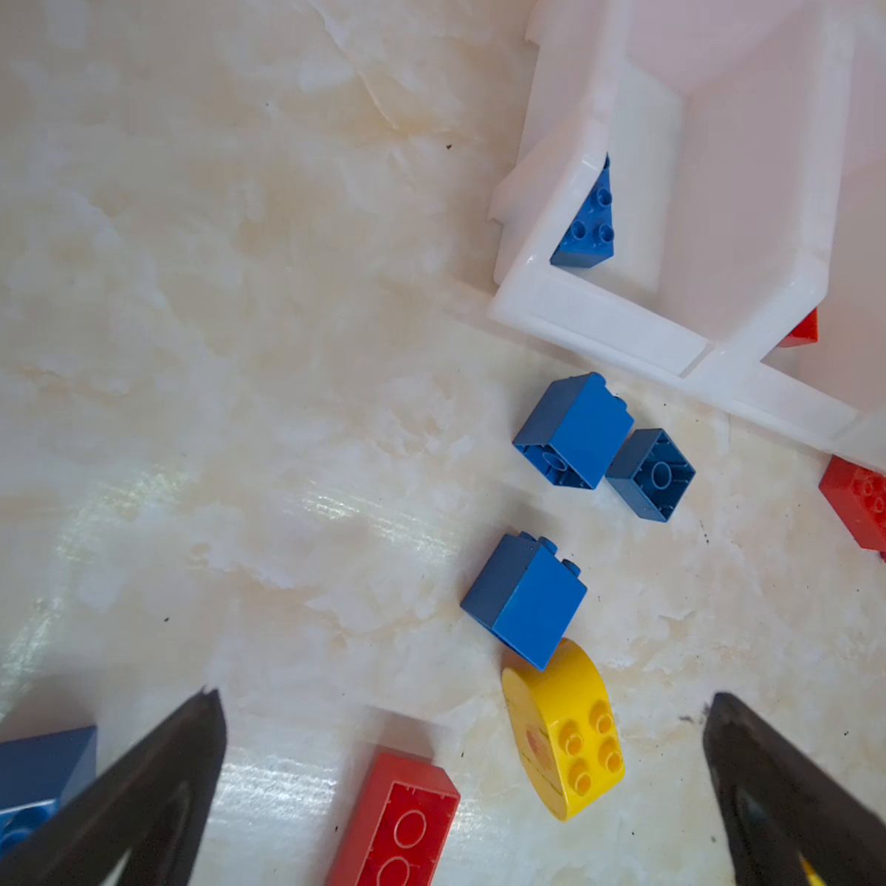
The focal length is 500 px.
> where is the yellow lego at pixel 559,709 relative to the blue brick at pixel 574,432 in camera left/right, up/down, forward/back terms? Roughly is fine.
0 inches left / 4 inches down / 1 inch back.
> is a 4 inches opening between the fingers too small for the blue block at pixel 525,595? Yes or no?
No.
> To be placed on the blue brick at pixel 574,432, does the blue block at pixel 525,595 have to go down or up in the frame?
Up.
